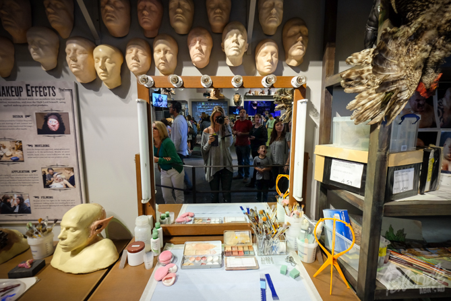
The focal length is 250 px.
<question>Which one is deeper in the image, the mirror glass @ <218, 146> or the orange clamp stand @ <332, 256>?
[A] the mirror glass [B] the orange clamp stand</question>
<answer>A</answer>
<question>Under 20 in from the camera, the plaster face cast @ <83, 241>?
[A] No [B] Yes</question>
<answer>A</answer>
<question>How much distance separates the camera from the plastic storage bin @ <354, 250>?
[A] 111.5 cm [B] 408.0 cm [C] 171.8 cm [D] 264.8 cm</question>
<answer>A</answer>
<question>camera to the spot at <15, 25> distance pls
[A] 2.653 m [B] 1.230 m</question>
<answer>B</answer>
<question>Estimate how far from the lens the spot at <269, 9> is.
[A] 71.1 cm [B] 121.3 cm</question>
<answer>B</answer>
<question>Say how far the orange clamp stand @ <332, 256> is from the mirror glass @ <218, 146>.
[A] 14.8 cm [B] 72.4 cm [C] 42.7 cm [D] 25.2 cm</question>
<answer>B</answer>
